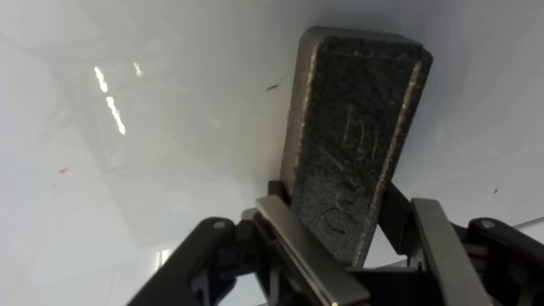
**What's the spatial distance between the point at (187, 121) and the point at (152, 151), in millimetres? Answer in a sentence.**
The point at (187, 121) and the point at (152, 151) sit about 24 mm from each other.

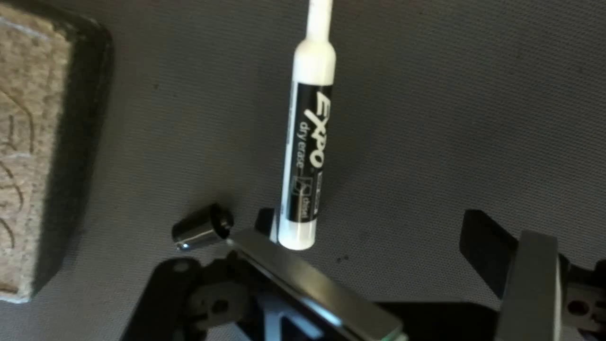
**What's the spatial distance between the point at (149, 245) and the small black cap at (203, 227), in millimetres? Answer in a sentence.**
The point at (149, 245) and the small black cap at (203, 227) sit about 43 mm from each other.

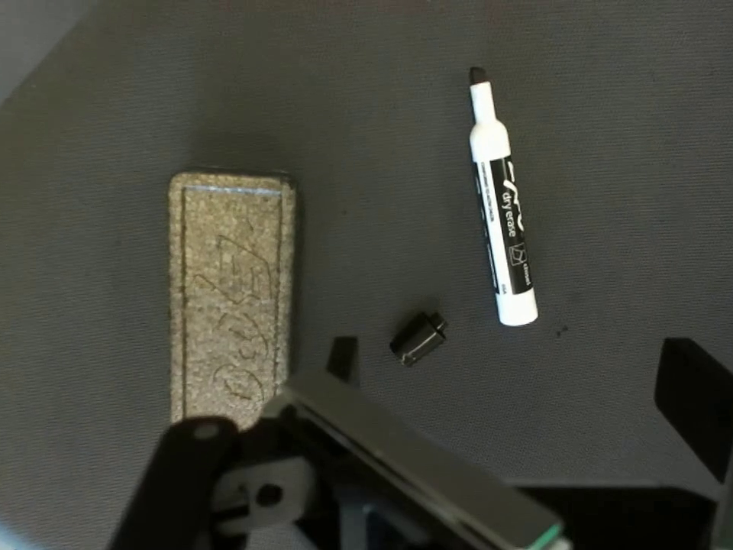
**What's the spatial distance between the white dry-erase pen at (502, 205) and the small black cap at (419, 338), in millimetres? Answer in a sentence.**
The white dry-erase pen at (502, 205) and the small black cap at (419, 338) sit about 74 mm from each other.

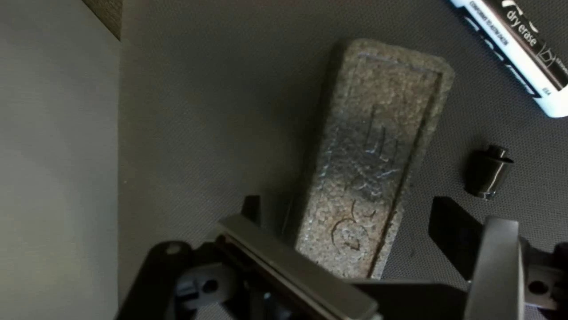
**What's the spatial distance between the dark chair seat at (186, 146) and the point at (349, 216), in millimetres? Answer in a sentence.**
The dark chair seat at (186, 146) and the point at (349, 216) sit about 94 mm from each other.

